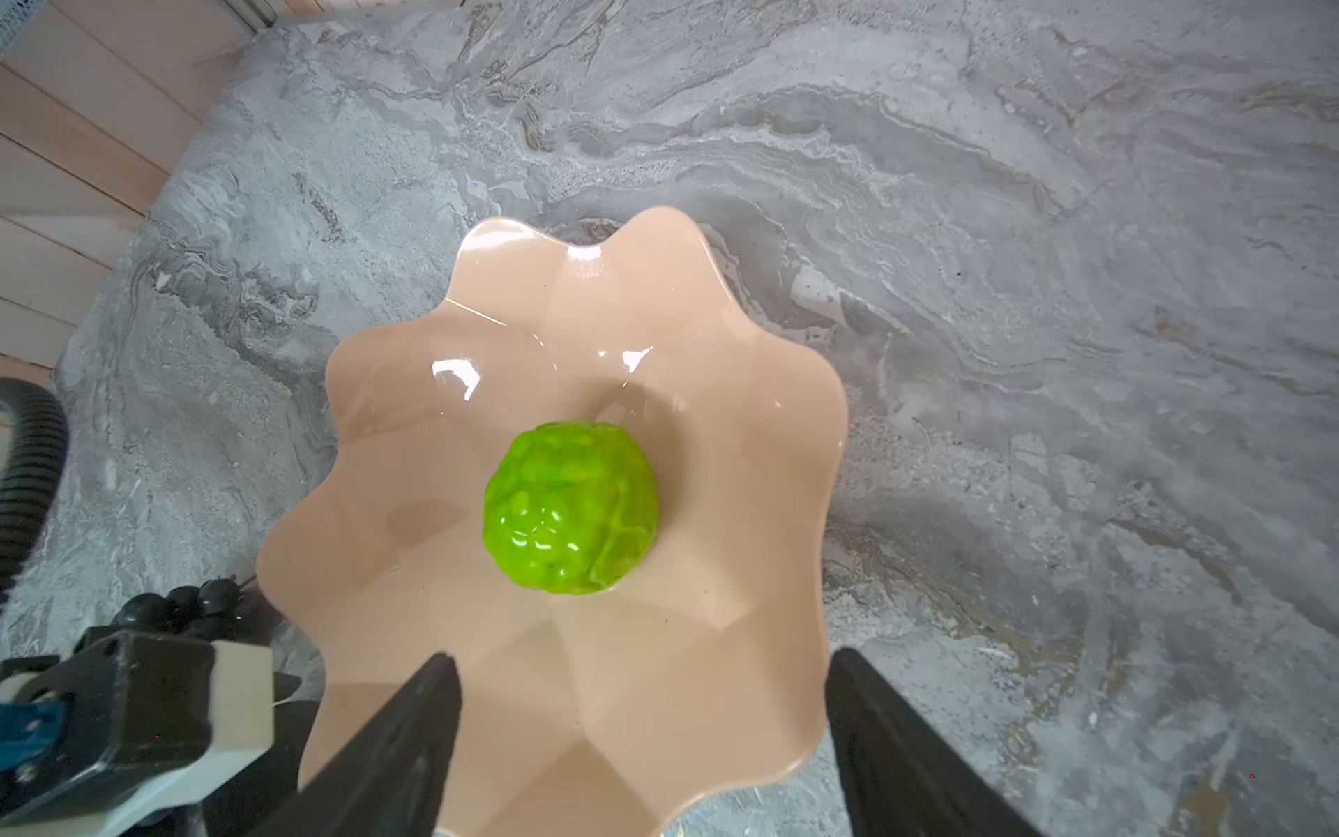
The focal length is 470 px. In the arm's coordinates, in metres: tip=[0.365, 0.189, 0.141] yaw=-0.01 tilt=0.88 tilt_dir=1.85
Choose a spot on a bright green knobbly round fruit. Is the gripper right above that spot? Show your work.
Bright green knobbly round fruit: at (570, 508)
Spot straight below the gripper: (710, 641)
Offset right in the image ≈ -0.040 m
Offset up in the image ≈ 0.044 m
Image right, in the arm's axes = (cos(yaw), sin(yaw)) = (cos(-0.01), sin(-0.01)) = (1.000, -0.010)
Image up, in the arm's axes = (-sin(yaw), cos(yaw)) = (0.010, 1.000)
Move = offset right × image right + offset up × image up = -0.040 × (1.000, -0.010) + 0.044 × (0.010, 1.000) = (-0.040, 0.044) m
Target = tip + move = (0.365, 0.189) + (-0.040, 0.044) = (0.325, 0.233) m
Length of the move = √((-0.040)² + 0.044²) = 0.059 m
Lined up (within 0.02 m)? 0.059 ≥ 0.02, so no
